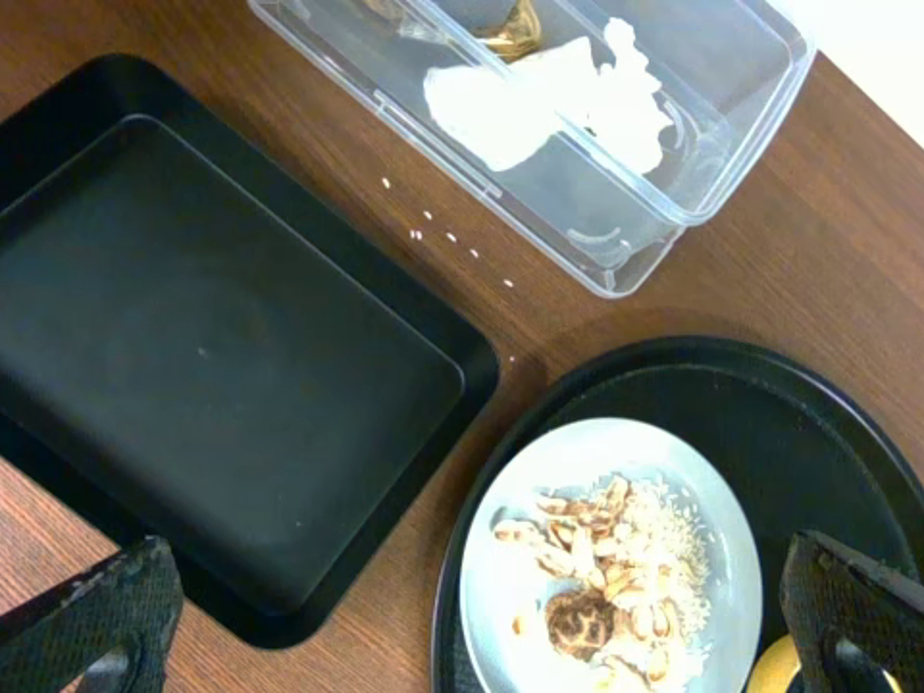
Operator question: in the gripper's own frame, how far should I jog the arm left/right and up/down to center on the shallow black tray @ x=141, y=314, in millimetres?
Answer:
182 millimetres left / 57 millimetres down
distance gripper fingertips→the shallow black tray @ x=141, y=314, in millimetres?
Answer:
301 millimetres
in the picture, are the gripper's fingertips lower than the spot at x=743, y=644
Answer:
no
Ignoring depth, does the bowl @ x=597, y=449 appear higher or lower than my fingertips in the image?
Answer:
higher
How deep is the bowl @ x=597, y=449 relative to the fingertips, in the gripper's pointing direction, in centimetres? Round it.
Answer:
24 centimetres
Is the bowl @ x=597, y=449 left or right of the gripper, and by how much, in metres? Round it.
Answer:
0.07 metres right
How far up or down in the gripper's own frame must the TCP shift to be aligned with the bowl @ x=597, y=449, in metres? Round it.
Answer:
0.15 metres down
